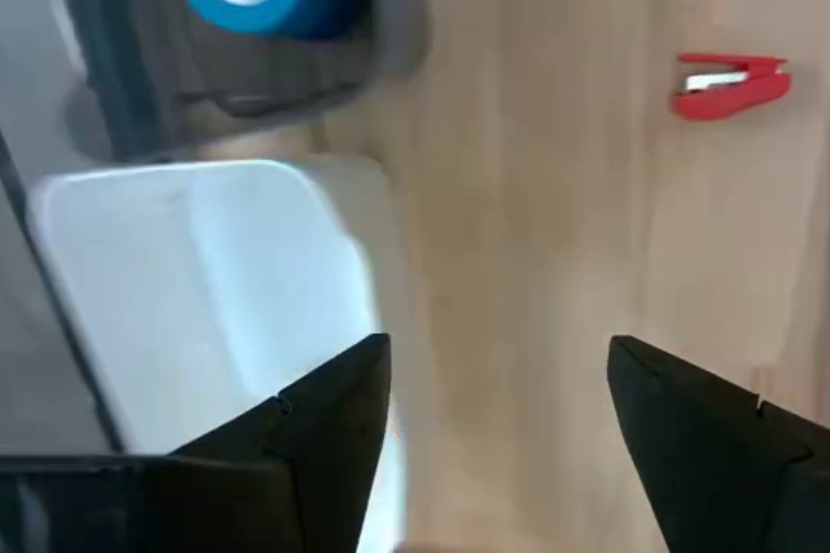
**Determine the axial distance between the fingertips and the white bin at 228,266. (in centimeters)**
17.9 centimeters.

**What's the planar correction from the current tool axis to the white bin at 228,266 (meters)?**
0.146 meters left; 0.036 meters down.

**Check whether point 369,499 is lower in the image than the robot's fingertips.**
Yes.

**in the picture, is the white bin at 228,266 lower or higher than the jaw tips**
Higher.

